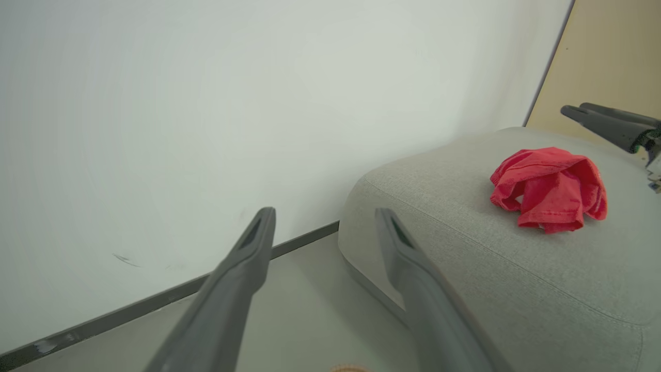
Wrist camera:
[request] The spot at <321, 187> vs the spot at <131, 350>: is the first one farther from the camera?
[reply] yes
[request] Quick one: how much further out is the spot at <318, 206> than the spot at <433, 320>, in cm? No need to be exact. Use a full sentence.
[reply] The depth of the spot at <318, 206> exceeds that of the spot at <433, 320> by 79 centimeters.
[request] I'd like to know the distance between the spot at <131, 350> and the spot at <250, 85>. (in cm) No need to be exact. Use a full sentence.
[reply] The 3D distance between the spot at <131, 350> and the spot at <250, 85> comes to 65 centimeters.
